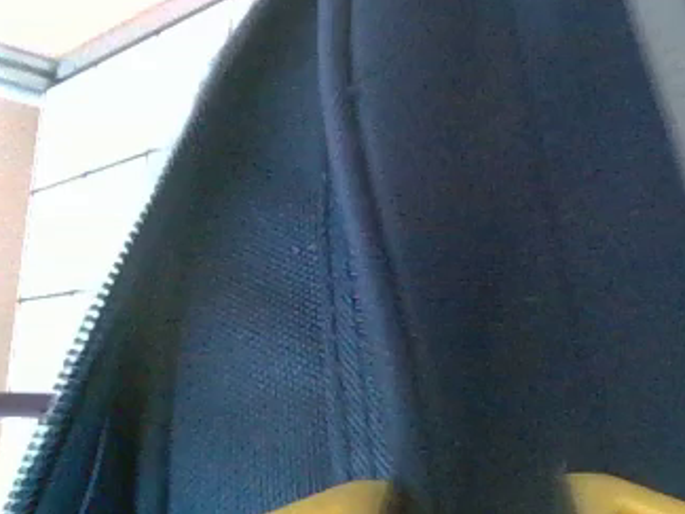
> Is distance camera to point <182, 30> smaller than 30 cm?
no
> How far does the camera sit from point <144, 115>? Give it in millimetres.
The camera is 677 mm from point <144, 115>.
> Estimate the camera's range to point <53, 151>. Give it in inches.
The camera is 31 in from point <53, 151>.
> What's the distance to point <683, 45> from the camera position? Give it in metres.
0.12 m.
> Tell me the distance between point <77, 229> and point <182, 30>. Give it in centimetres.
They're about 20 cm apart.
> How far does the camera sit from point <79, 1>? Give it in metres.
Roughly 0.71 m from the viewpoint.
